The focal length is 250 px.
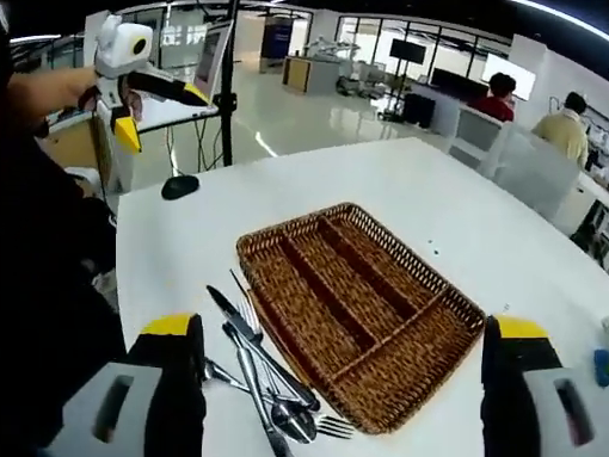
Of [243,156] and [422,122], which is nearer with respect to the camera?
[243,156]

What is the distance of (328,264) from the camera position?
0.437m

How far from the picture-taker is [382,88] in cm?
497.1

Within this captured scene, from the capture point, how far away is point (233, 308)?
1.180ft

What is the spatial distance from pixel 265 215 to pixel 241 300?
8.54 inches

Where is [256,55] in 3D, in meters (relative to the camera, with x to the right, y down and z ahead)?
(-1.518, -4.719, 5.703)

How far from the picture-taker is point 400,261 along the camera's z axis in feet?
1.441

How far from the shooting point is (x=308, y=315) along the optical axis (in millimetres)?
361

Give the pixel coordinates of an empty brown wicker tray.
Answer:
[350, 298]

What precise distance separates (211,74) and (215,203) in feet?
1.176

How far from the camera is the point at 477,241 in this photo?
1.810ft

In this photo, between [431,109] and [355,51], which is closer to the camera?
[431,109]

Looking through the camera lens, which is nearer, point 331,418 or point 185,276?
point 331,418

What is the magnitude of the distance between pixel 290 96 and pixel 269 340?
5.031m

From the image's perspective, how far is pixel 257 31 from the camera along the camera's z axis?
526.7 centimetres

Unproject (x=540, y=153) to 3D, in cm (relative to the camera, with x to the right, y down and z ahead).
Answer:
(100.7, -30.6, 68.9)

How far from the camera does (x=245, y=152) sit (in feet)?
8.436

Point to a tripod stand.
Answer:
(228,42)

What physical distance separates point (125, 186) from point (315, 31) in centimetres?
633.0
